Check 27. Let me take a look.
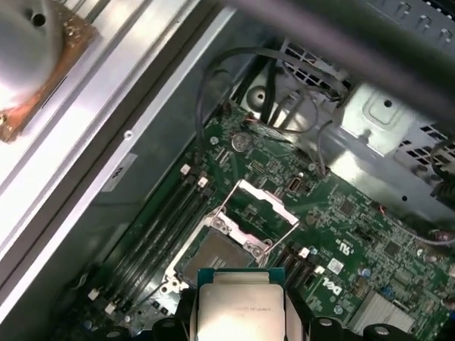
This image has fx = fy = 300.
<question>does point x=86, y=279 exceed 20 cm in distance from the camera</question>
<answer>yes</answer>
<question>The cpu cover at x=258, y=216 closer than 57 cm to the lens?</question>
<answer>yes</answer>
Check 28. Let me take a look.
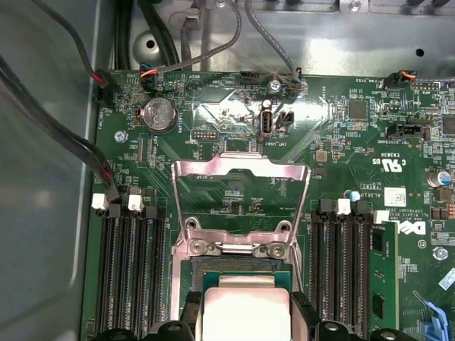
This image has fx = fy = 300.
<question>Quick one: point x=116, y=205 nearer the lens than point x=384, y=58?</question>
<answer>yes</answer>
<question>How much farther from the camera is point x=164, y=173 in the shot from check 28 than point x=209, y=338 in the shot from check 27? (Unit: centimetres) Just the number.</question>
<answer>4.2</answer>
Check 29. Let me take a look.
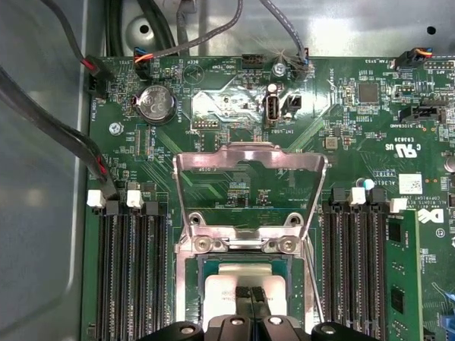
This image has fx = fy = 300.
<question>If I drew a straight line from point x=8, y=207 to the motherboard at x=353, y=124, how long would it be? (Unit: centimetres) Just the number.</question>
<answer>17.2</answer>
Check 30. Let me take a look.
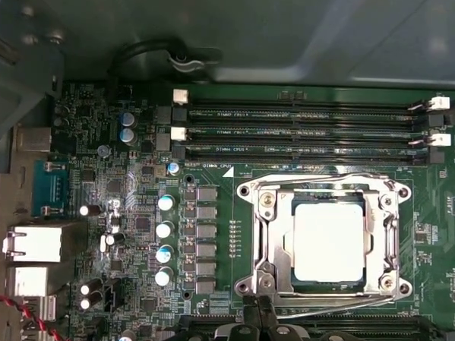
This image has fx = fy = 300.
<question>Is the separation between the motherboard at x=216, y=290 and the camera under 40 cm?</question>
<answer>yes</answer>
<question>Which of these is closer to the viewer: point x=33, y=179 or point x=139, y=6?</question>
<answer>point x=139, y=6</answer>
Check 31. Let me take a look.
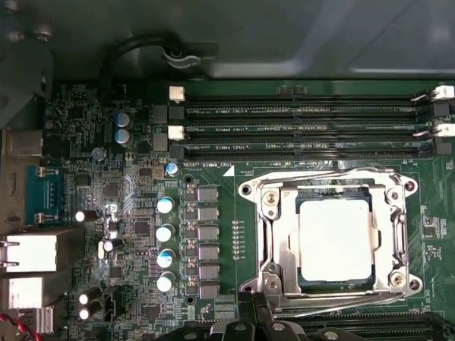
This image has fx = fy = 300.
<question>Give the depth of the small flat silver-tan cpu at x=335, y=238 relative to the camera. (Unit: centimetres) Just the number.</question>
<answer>15.9</answer>
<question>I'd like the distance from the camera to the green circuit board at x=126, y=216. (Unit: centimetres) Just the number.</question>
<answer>16.6</answer>
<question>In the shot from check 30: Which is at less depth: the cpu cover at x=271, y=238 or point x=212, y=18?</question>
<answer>point x=212, y=18</answer>
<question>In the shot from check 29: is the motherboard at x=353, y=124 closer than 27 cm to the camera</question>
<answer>yes</answer>
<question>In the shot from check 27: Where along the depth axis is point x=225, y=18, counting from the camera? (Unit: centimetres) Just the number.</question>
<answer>15.8</answer>
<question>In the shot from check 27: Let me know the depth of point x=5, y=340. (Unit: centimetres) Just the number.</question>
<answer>20.5</answer>
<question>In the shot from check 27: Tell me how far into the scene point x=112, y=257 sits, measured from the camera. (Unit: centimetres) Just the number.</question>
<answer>29.1</answer>
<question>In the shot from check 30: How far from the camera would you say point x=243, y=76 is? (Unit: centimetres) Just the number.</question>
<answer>17.5</answer>
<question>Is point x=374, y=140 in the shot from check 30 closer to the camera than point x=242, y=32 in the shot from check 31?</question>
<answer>no</answer>
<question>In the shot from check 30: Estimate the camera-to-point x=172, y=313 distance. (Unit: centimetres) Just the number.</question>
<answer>17.0</answer>
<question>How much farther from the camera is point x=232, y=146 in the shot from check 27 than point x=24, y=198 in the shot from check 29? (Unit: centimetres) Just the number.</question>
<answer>17.5</answer>
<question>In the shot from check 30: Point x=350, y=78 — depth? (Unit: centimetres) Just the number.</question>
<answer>17.1</answer>
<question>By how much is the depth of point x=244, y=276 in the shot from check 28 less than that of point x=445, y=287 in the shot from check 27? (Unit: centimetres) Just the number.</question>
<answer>13.3</answer>
